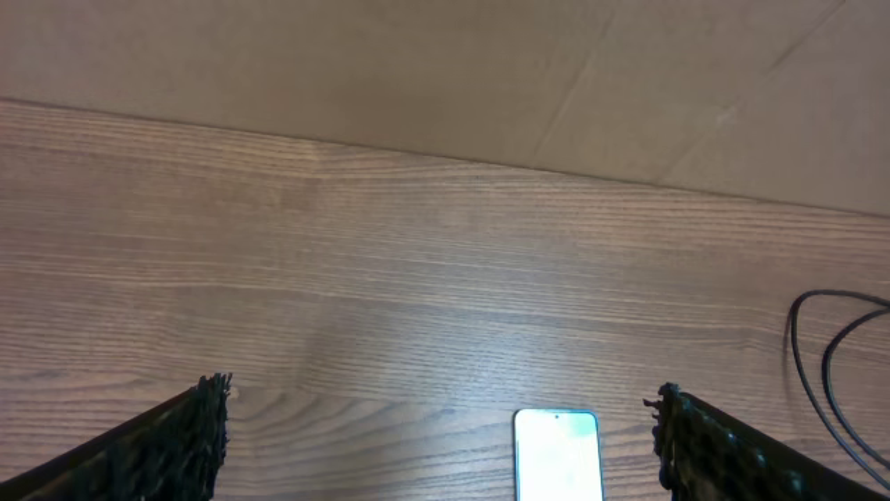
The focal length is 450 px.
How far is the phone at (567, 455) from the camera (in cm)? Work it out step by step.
Real size ≈ 7.6 cm
Opposite edges: (515, 455), (600, 455)
Size in the image = 600 − 515 = 85 px
Depth = focal length × real size / size in the image = 450 × 7.6 / 85 = 40.2 cm
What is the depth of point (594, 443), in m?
0.397
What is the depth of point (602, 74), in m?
0.368
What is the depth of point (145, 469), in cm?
7.2
